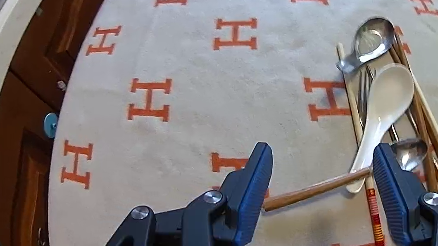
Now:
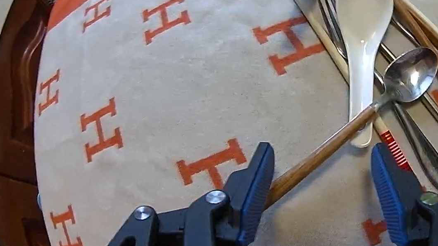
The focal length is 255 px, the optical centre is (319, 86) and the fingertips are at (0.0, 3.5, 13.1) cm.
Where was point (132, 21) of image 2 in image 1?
[206, 22]
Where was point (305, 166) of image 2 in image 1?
[308, 192]
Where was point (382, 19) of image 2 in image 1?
[399, 107]
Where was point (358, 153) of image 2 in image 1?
[348, 196]
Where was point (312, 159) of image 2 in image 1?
[315, 188]
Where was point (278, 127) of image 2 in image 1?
[299, 158]
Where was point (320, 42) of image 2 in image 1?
[349, 108]
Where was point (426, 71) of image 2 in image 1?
[415, 156]
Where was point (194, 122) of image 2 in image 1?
[236, 129]
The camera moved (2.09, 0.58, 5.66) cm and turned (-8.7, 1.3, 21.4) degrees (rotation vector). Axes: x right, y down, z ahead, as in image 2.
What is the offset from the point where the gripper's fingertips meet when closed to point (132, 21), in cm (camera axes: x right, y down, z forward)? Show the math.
Match in image 1: (206, 22)
Lens distortion: too large to triangulate
Depth ≈ 18.9 cm
Right of the camera ≈ -17.8 cm
Down from the camera ≈ -6.2 cm
From the fingertips = (right, down, depth) − fingertips = (-17.8, -6.2, 18.9) − (0.0, 3.5, 13.1) = (-17.8, -9.7, 5.8) cm
Would the fingertips close on that exact spot? no
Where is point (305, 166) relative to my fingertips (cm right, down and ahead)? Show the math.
Match in image 1: (308, 192)
Lens distortion: too large to triangulate
Depth ≈ 13.5 cm
Right of the camera ≈ -0.8 cm
Down from the camera ≈ 4.4 cm
From the fingertips = (right, down, depth) − fingertips = (-0.8, 4.4, 13.5) − (0.0, 3.5, 13.1) = (-0.8, 0.9, 0.4) cm
Would the fingertips close on that exact spot? maybe
